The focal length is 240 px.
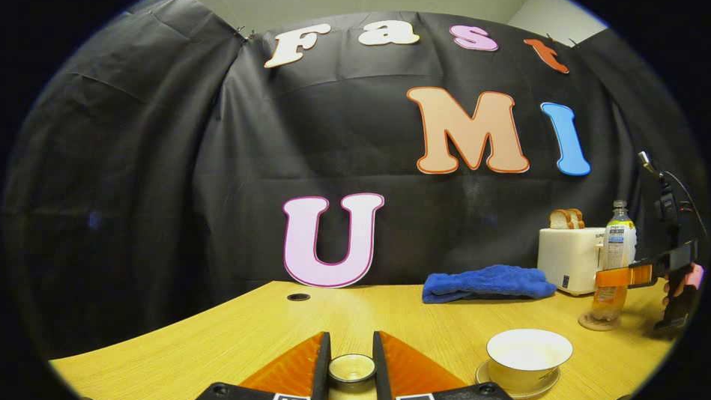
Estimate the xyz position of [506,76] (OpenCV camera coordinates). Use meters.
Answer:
(0.532, -0.525, 0.628)

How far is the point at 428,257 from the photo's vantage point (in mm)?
629

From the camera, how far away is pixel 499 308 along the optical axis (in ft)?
1.192

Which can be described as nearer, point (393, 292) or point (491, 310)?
point (491, 310)

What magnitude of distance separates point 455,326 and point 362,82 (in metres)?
0.811

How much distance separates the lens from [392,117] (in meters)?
0.690

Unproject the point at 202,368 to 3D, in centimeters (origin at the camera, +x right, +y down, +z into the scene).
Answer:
(-18.1, 21.5, 16.7)

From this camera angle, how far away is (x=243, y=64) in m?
0.754

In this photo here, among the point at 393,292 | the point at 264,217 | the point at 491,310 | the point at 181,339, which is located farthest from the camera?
the point at 264,217

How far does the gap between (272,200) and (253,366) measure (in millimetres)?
560

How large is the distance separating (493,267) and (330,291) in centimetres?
42.3

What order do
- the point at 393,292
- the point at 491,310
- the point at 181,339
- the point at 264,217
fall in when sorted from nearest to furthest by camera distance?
the point at 181,339 → the point at 491,310 → the point at 393,292 → the point at 264,217

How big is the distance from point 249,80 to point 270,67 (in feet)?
0.427

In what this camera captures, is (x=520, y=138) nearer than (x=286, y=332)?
No

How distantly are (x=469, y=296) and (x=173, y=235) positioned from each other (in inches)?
28.92

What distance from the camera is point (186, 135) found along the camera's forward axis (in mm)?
542

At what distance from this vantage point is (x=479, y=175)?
622mm

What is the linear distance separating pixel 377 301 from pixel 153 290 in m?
0.562

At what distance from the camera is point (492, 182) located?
0.611 meters

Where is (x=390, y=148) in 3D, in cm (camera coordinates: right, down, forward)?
(10.2, -17.2, 68.2)

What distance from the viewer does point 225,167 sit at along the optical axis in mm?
635

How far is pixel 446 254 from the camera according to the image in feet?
2.038

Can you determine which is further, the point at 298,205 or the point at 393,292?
the point at 298,205
